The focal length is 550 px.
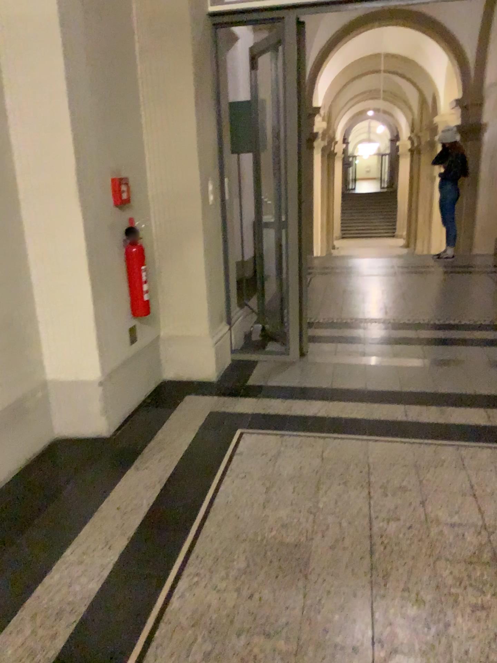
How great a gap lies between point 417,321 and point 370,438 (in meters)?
2.08

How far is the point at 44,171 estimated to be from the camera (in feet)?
8.03

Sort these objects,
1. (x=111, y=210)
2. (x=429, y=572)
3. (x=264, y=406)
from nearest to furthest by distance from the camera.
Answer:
(x=429, y=572) → (x=111, y=210) → (x=264, y=406)

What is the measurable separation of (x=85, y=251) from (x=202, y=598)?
1.59m

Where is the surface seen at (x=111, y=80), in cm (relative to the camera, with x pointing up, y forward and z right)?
(122, 274, -68)

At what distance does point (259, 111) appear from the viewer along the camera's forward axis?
4.36m

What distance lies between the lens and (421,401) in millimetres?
3021

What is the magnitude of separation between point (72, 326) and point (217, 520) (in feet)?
3.91

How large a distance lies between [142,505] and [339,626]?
92cm

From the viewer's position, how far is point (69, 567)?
181 centimetres

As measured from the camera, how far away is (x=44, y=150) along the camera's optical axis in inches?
95.6

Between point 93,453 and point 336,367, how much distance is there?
5.55ft

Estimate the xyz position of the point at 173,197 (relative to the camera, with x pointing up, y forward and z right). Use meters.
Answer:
(0.76, 3.25, -0.44)

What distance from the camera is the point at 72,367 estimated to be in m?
2.70

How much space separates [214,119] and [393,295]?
2.42m

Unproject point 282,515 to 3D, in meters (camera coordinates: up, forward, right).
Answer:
(-0.72, 2.06, 0.13)

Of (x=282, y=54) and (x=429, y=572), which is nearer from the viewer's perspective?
(x=429, y=572)

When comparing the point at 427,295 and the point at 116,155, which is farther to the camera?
the point at 427,295

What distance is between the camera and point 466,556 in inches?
71.2

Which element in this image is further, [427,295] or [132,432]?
[427,295]

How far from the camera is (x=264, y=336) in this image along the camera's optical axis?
427 centimetres

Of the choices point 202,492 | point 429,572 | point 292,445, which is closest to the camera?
point 429,572

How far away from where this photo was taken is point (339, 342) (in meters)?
4.12
